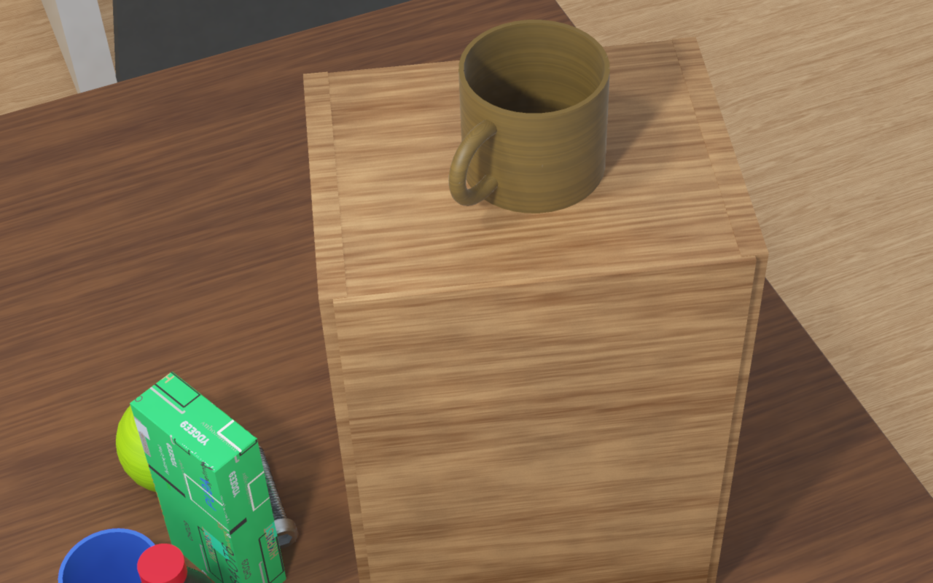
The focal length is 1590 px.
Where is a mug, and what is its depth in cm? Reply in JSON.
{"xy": [525, 143], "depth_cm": 90.5}
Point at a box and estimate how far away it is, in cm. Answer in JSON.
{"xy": [208, 484], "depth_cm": 107.7}
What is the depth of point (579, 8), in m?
2.870
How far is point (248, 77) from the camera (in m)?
1.602
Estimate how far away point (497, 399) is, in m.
0.982
